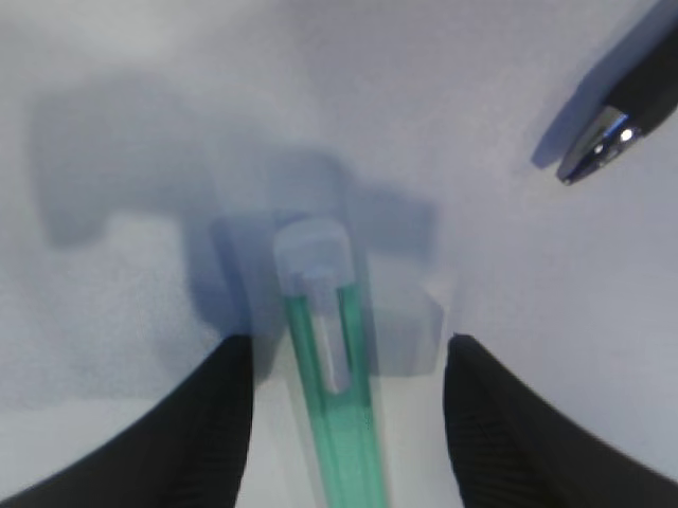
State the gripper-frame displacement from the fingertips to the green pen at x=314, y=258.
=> left: 0.7 centimeters, up: 3.2 centimeters and back: 0.8 centimeters
